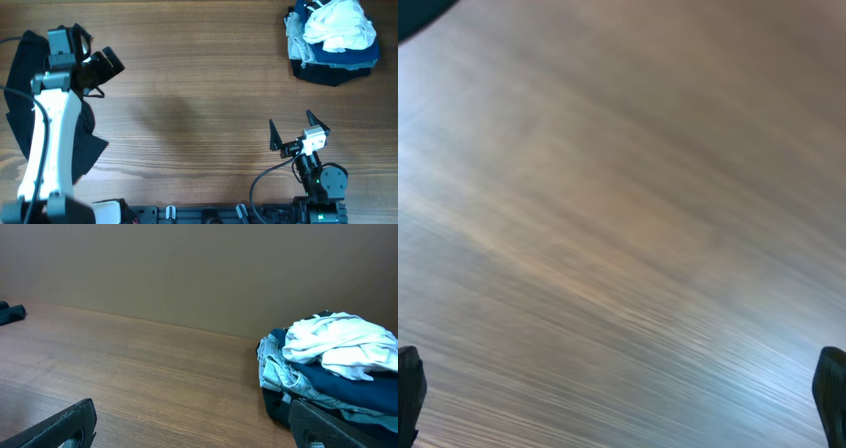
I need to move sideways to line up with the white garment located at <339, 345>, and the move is 24.0 cm right.
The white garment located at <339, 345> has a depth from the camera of 34.0 cm.
